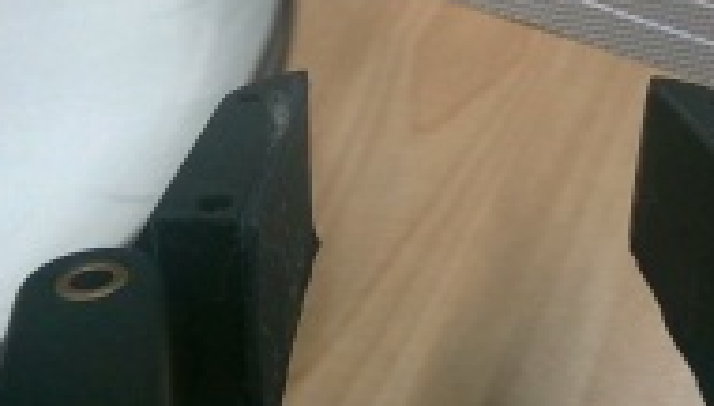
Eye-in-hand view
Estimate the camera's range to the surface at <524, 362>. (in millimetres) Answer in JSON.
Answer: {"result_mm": 142}
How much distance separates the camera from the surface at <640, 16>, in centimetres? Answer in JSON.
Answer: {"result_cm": 18.5}
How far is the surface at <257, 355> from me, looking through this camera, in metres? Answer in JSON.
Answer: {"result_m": 0.076}
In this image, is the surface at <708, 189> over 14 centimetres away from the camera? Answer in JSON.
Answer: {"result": false}
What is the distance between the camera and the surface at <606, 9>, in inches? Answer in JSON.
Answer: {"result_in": 7.4}
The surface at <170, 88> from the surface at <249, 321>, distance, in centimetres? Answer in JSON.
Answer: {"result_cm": 9.1}
